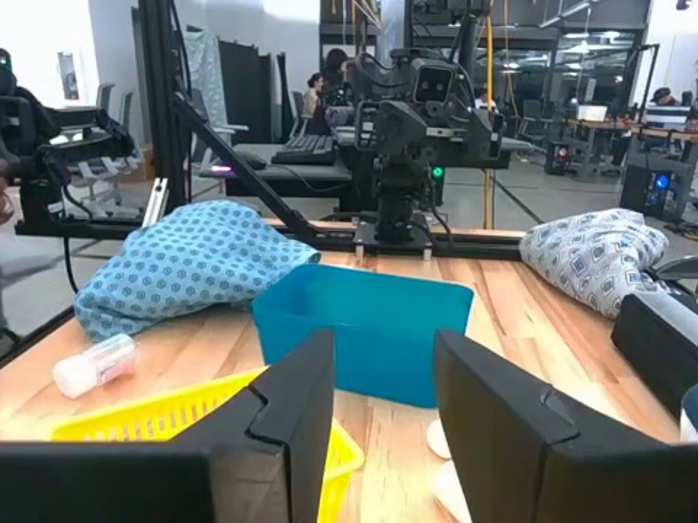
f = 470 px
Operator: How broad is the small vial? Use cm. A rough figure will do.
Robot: 3
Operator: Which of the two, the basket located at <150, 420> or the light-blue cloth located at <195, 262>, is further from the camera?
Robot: light-blue cloth
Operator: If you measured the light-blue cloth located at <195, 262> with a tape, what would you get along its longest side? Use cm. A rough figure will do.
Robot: 23
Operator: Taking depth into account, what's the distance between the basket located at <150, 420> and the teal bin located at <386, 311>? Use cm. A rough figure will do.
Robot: 26
